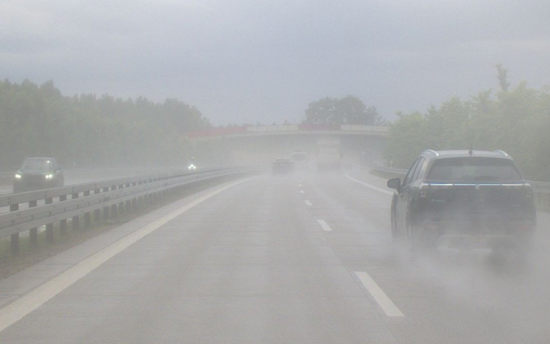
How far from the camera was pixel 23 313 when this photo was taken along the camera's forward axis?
624 inches

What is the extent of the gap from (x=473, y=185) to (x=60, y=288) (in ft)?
18.7

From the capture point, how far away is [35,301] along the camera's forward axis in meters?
17.2

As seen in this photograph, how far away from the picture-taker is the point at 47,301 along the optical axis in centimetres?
1720

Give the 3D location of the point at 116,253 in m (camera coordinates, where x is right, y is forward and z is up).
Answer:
(-2.37, 25.31, -1.20)

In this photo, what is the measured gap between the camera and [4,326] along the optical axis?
14505 millimetres

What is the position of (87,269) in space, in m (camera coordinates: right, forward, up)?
(-2.42, 21.80, -1.24)

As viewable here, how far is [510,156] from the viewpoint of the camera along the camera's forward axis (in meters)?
21.3

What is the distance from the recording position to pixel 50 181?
73.9m

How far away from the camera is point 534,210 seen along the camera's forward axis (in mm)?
21316

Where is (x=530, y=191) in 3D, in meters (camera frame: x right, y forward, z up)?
(3.21, 21.30, -0.25)

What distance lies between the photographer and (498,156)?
21.3m

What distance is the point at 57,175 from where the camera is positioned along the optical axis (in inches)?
2917
